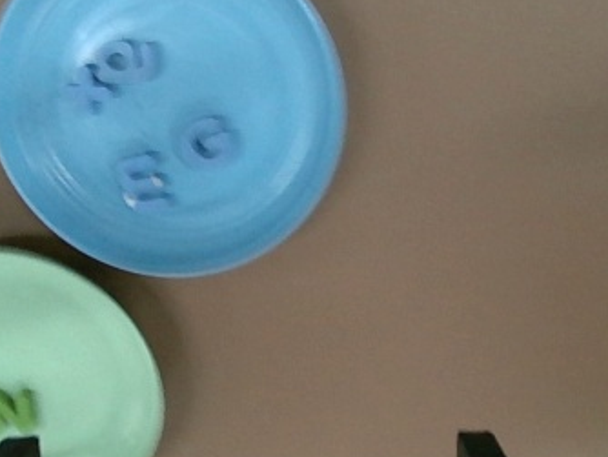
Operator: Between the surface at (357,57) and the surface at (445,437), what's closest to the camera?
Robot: surface at (357,57)
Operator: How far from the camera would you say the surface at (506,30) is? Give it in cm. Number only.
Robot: 39.5
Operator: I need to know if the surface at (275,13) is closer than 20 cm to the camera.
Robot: nope
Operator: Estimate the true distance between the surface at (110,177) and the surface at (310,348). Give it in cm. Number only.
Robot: 17.0
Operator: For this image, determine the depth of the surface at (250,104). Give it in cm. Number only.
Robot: 40.4
